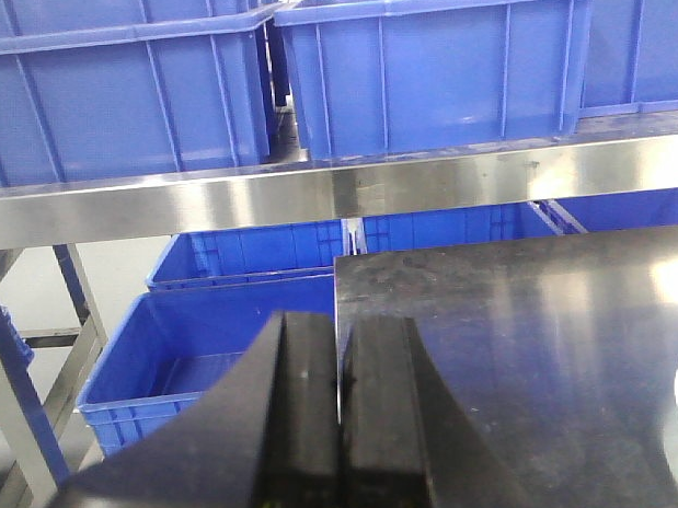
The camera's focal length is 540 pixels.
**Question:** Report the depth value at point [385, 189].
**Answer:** 57 centimeters

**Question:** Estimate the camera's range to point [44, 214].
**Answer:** 58 centimeters

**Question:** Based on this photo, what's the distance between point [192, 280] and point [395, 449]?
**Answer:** 108 centimeters

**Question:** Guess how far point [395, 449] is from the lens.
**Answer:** 8 centimeters

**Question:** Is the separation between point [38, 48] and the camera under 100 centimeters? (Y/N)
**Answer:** Y

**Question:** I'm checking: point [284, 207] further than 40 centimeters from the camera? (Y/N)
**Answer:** Y

